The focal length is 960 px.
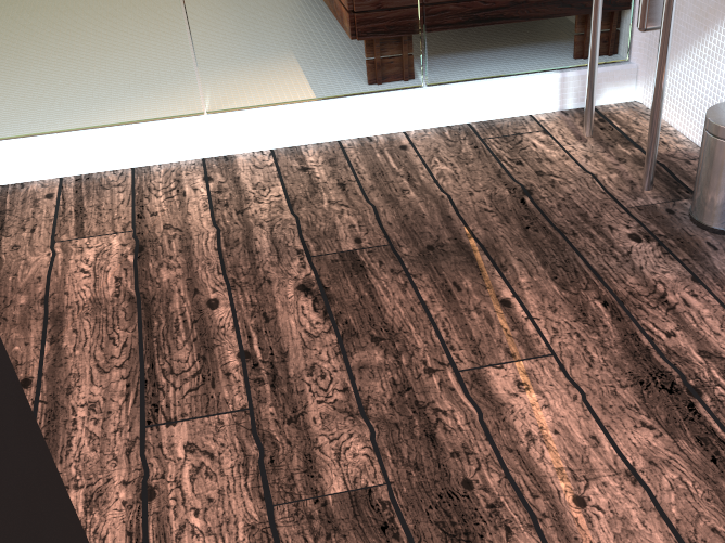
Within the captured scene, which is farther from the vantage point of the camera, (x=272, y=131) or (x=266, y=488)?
(x=272, y=131)

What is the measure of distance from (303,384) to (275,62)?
132 centimetres

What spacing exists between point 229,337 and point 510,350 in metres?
0.62

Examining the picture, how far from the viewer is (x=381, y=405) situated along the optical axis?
1.89 m

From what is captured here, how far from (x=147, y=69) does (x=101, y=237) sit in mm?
578

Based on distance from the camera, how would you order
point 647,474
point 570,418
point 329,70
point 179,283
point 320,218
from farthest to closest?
point 329,70 > point 320,218 > point 179,283 > point 570,418 > point 647,474

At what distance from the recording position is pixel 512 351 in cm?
201

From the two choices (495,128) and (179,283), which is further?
(495,128)

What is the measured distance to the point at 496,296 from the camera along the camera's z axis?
221 cm

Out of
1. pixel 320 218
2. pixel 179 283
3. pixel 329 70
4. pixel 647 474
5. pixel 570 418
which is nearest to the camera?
pixel 647 474

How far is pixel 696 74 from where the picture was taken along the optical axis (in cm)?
284

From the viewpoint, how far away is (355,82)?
305cm

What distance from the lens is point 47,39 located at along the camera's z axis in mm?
2813

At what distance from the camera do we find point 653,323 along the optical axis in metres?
2.06

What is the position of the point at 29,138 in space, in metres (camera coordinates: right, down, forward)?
(-0.98, -0.39, 2.94)

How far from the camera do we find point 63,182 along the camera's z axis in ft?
9.72

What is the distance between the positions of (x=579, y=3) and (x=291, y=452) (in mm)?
1912

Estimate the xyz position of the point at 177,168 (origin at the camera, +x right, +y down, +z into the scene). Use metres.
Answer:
(-0.56, -0.31, 3.00)

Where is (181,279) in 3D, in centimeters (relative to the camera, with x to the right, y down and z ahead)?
(-44, 2, 239)

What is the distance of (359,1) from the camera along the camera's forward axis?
293cm

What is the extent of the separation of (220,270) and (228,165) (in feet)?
2.18

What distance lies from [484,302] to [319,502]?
72 cm

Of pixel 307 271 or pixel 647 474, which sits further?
pixel 307 271
